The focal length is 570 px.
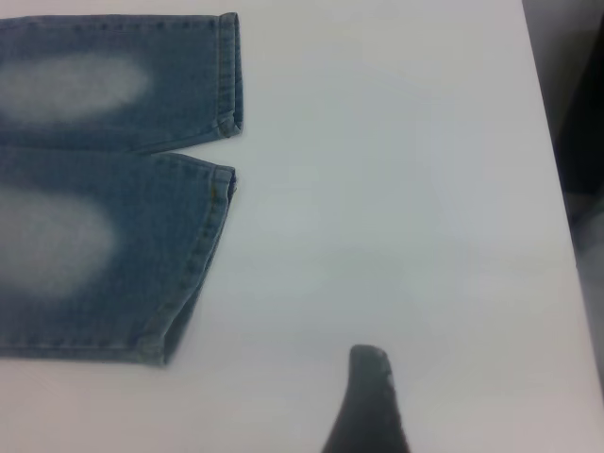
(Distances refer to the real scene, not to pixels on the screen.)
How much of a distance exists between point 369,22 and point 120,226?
1.009ft

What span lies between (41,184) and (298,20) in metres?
0.284

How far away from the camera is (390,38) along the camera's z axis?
1.800ft

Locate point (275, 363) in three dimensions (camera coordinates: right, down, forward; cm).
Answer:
(-1.5, 9.2, 39.9)

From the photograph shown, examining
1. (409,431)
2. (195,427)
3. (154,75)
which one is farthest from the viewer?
(154,75)

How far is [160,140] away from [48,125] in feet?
0.336

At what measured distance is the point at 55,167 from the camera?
0.485 m

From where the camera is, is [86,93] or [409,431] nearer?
[409,431]

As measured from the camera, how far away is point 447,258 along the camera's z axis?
43.4cm

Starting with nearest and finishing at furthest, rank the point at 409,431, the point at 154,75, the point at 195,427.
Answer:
the point at 409,431, the point at 195,427, the point at 154,75

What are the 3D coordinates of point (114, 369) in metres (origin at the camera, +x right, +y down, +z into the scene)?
(-0.127, 0.096, 0.403)

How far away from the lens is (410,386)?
104 millimetres

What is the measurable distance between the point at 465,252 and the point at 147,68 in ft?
1.081

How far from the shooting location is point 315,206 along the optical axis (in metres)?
0.461

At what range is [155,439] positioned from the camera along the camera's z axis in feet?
1.243

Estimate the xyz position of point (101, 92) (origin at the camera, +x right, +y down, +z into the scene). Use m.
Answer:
(-0.176, -0.125, 0.522)

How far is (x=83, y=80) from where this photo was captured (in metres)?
0.530

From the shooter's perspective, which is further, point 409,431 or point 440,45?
point 440,45

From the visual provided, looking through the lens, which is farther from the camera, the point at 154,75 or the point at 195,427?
the point at 154,75

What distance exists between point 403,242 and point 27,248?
11.48 inches

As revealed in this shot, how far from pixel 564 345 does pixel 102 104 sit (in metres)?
0.423

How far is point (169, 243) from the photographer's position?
0.448 meters

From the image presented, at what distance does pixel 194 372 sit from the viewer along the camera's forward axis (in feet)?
1.310
